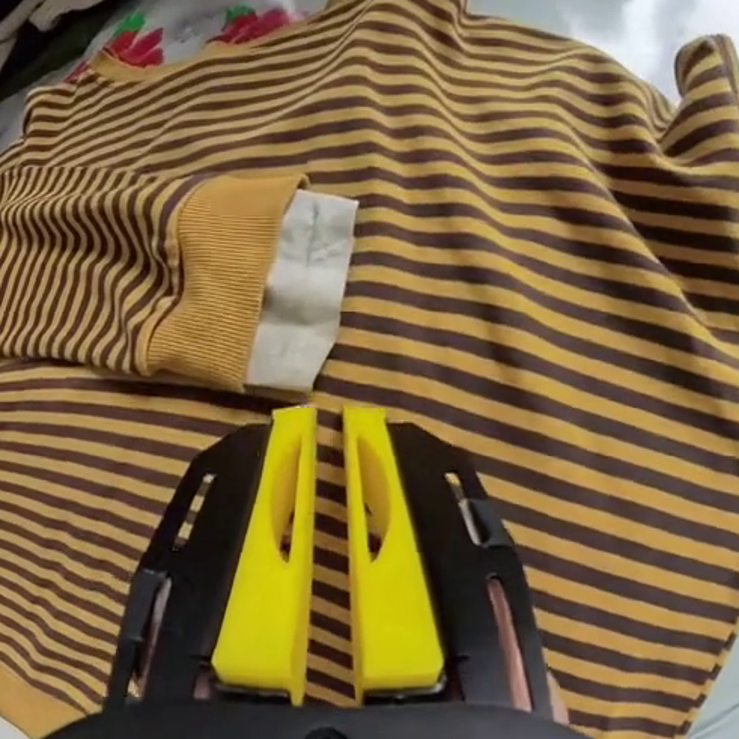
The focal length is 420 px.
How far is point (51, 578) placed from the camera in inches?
7.22

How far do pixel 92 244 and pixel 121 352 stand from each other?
80mm

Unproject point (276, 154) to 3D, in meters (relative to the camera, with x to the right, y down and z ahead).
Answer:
(-0.044, -0.111, 0.199)

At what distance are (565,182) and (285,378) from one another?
0.474ft

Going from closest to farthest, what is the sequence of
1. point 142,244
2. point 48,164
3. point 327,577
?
point 327,577 < point 142,244 < point 48,164

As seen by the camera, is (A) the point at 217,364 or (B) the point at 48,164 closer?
(A) the point at 217,364

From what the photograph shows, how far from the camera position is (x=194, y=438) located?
0.595 ft

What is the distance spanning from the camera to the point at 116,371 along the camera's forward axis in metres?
0.20

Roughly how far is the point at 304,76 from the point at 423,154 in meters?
0.10

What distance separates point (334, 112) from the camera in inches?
7.63

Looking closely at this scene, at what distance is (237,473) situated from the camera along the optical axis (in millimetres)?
89

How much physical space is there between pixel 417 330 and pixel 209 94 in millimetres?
205

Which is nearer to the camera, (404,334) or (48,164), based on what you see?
(404,334)

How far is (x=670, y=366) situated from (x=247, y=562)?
0.17m

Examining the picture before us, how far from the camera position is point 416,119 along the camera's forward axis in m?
0.18

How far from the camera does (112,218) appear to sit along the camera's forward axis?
196mm

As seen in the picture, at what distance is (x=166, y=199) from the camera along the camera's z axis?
18.6 cm

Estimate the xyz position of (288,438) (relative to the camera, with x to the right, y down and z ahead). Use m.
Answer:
(-0.020, 0.017, 0.104)

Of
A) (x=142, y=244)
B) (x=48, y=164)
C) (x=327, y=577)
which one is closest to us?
(x=327, y=577)

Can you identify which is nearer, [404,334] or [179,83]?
[404,334]

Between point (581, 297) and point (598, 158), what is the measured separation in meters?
0.07

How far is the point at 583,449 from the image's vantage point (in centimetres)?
14.9

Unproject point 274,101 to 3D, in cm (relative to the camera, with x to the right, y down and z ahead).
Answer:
(-4.9, -15.6, 21.4)
